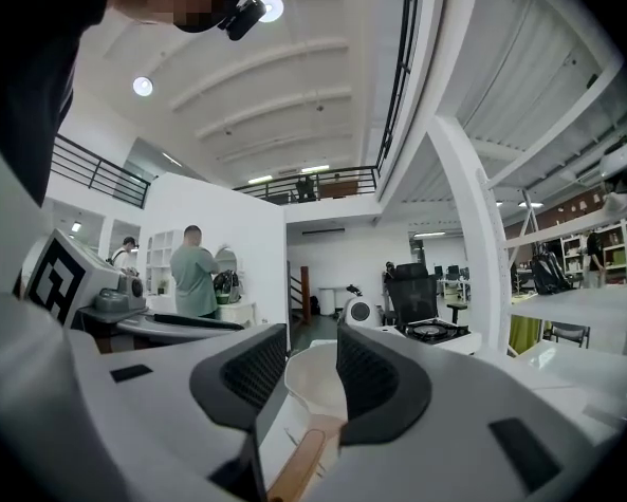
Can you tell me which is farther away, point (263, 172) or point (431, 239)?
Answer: Point (263, 172) is the farther one.
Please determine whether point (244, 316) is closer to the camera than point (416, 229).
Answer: Yes.
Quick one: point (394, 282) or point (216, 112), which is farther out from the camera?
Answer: Point (216, 112) lies farther out.
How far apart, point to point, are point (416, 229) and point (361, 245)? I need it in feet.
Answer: 7.0 ft or so.
